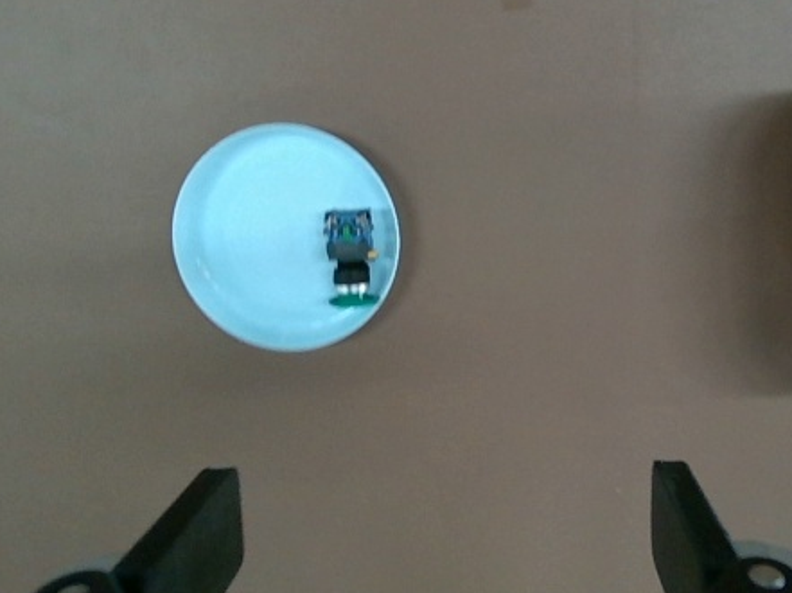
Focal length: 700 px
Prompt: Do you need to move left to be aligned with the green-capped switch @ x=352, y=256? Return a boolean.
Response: true

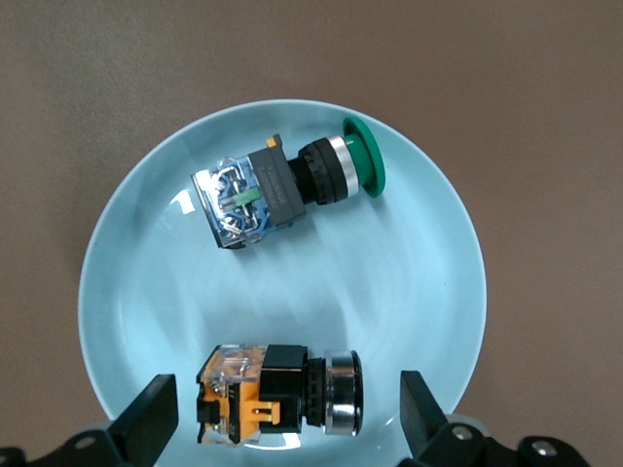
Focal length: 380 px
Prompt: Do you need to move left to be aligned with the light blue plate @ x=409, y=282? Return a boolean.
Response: false

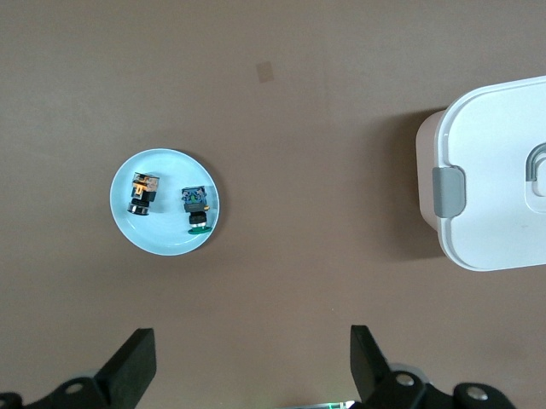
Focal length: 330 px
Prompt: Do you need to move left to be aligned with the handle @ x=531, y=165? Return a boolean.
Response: false

